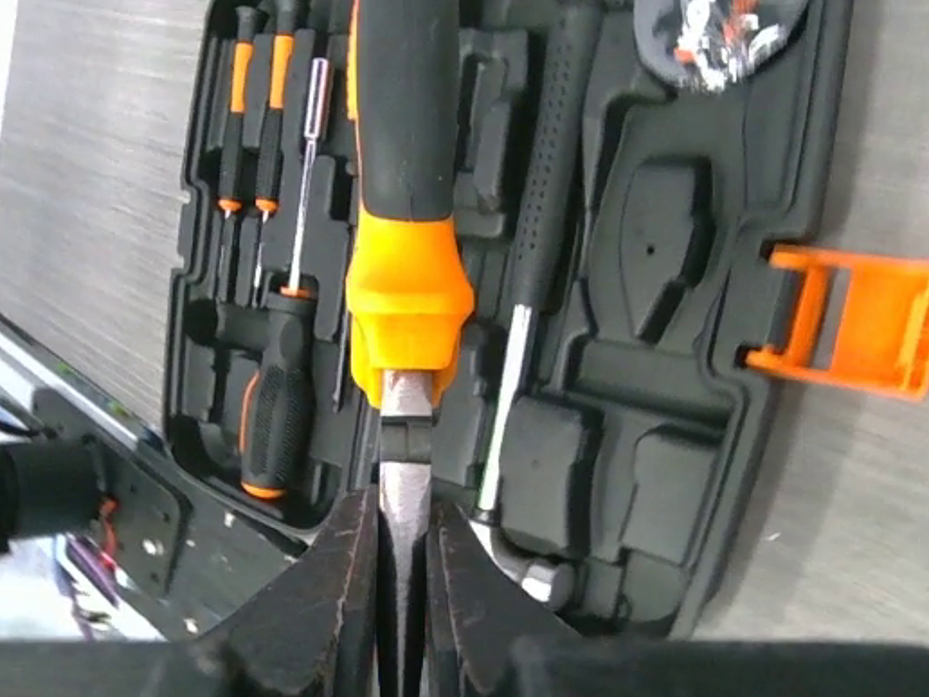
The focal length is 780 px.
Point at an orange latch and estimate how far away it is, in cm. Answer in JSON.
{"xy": [861, 346], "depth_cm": 22.4}
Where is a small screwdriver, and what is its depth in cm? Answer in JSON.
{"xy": [231, 164], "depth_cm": 38.2}
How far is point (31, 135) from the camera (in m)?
0.577
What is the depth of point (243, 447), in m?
0.366
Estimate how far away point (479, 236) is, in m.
0.298
